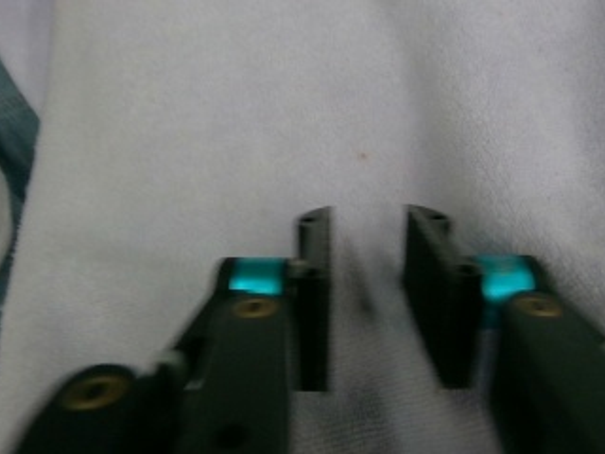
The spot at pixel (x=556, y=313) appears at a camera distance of 6.6 cm.
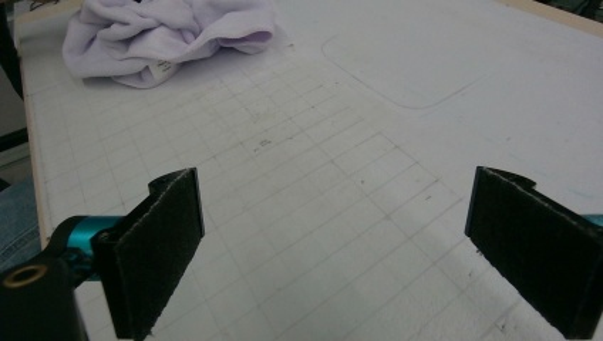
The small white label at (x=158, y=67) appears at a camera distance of 31.2 cm.
